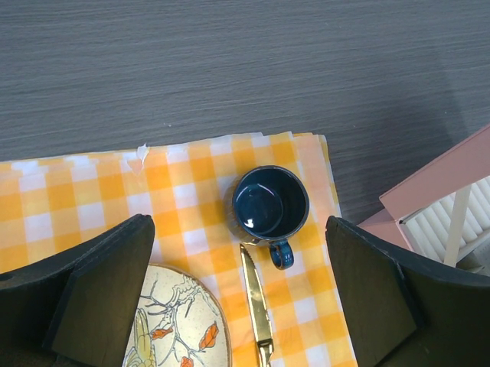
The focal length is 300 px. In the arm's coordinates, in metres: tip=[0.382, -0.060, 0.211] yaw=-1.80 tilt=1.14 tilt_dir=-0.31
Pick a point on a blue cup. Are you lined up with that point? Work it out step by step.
Blue cup: at (269, 205)
Spot straight below the gripper: (210, 245)
Error right in the picture ≈ 0.066 m
Error up in the picture ≈ 0.045 m
Picture right, in the arm's axes = (cos(yaw), sin(yaw)) = (cos(-1.80), sin(-1.80)) = (-0.227, -0.974)
Picture up, in the arm's axes = (-sin(yaw), cos(yaw)) = (0.974, -0.227)
Move = error right * picture right + error up * picture up = 0.066 * (-0.227, -0.974) + 0.045 * (0.974, -0.227) = (0.029, -0.074) m
Goal = tip + move = (0.382, -0.060) + (0.029, -0.074) = (0.411, -0.134) m
Length of the move = sqrt(0.029^2 + (-0.074)^2) = 0.079 m
Lined up (within 0.02 m)? 0.079 >= 0.02, so no
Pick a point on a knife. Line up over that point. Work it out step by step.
Knife: at (256, 302)
Spot straight below the gripper: (210, 245)
Error right in the picture ≈ 0.050 m
Error up in the picture ≈ -0.061 m
Picture right, in the arm's axes = (cos(yaw), sin(yaw)) = (cos(-1.80), sin(-1.80)) = (-0.227, -0.974)
Picture up, in the arm's axes = (-sin(yaw), cos(yaw)) = (0.974, -0.227)
Move = error right * picture right + error up * picture up = 0.050 * (-0.227, -0.974) + (-0.061) * (0.974, -0.227) = (-0.071, -0.035) m
Goal = tip + move = (0.382, -0.060) + (-0.071, -0.035) = (0.311, -0.095) m
Length of the move = sqrt((-0.071)^2 + (-0.035)^2) = 0.079 m
Lined up before the move (within 0.02 m)? 0.079 >= 0.02, so no
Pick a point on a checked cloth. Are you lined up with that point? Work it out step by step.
Checked cloth: at (85, 199)
Spot straight below the gripper: (210, 245)
Error right in the picture ≈ -0.133 m
Error up in the picture ≈ 0.046 m
Picture right, in the arm's axes = (cos(yaw), sin(yaw)) = (cos(-1.80), sin(-1.80)) = (-0.227, -0.974)
Picture up, in the arm's axes = (-sin(yaw), cos(yaw)) = (0.974, -0.227)
Move = error right * picture right + error up * picture up = -0.133 * (-0.227, -0.974) + 0.046 * (0.974, -0.227) = (0.075, 0.119) m
Goal = tip + move = (0.382, -0.060) + (0.075, 0.119) = (0.457, 0.059) m
Length of the move = sqrt(0.075^2 + 0.119^2) = 0.141 m
Lined up (within 0.02 m)? 0.141 >= 0.02, so no
